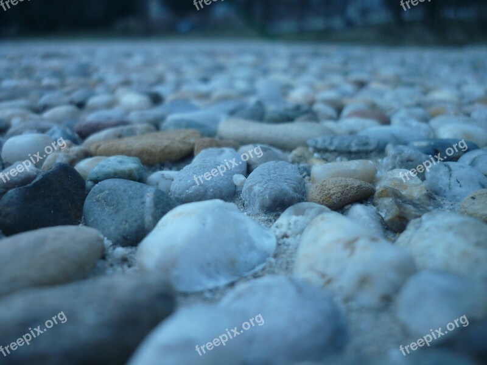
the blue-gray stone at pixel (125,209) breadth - 1.1 inches
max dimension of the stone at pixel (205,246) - 1.5 inches
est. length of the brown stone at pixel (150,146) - 1.7 inches
